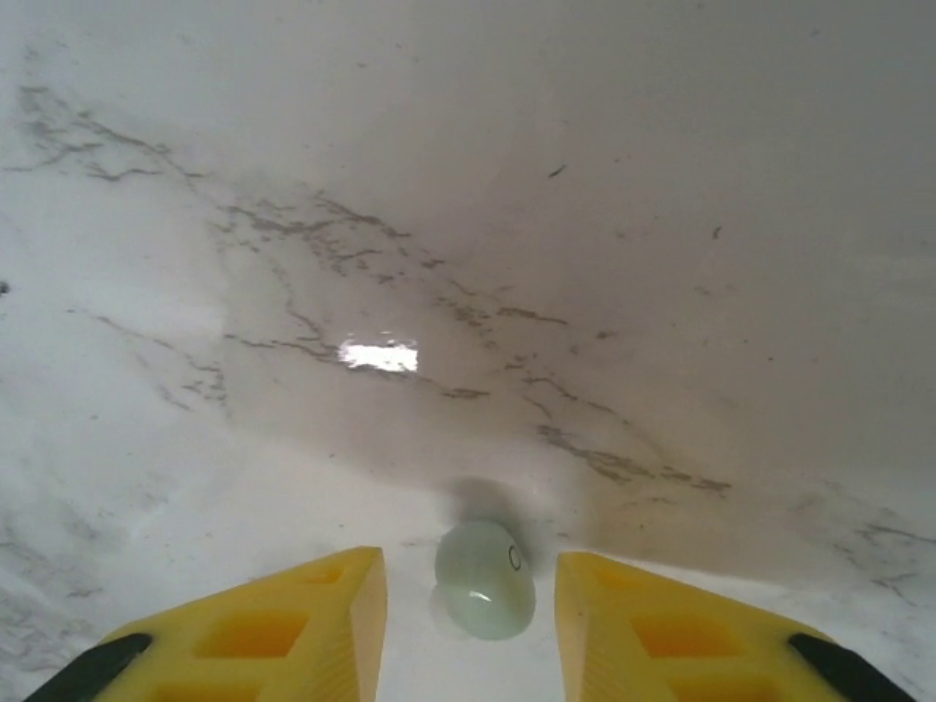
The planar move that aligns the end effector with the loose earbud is 0.1 inches to the right and 0.1 inches down.
